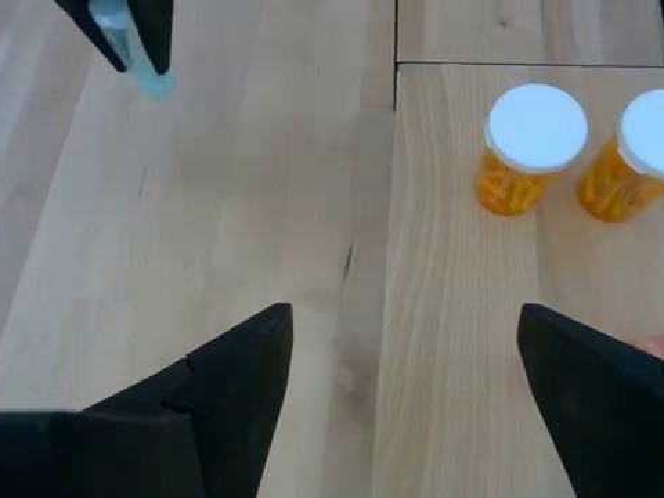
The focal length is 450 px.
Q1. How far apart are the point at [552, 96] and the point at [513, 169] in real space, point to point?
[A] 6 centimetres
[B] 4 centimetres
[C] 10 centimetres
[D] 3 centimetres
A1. [B]

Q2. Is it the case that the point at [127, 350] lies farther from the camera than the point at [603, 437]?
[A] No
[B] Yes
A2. [B]

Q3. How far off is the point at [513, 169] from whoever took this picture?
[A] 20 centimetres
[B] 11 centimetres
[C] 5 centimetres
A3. [A]

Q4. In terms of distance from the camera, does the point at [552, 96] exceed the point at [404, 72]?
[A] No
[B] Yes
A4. [A]

